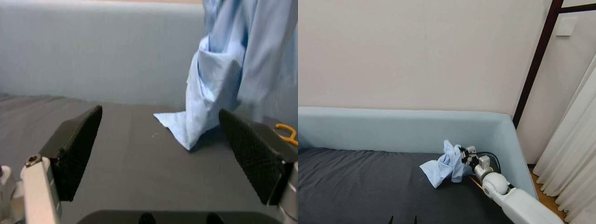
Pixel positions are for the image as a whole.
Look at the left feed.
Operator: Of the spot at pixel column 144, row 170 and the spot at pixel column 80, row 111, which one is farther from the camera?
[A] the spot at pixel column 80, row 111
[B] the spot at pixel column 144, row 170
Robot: [A]
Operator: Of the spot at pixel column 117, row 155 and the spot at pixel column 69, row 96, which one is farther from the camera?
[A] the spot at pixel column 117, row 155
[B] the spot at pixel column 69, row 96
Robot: [B]
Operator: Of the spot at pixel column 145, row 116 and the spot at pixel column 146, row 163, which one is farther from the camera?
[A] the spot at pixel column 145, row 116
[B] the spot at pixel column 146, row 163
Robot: [A]
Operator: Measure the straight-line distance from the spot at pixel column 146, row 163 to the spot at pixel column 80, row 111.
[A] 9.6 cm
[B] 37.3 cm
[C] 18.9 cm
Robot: [B]
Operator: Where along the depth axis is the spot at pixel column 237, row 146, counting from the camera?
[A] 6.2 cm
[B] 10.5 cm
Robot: [B]
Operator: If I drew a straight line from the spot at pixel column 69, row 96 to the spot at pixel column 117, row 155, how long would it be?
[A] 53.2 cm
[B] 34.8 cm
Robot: [A]
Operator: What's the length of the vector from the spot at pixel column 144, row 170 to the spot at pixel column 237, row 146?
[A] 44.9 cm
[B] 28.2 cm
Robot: [B]
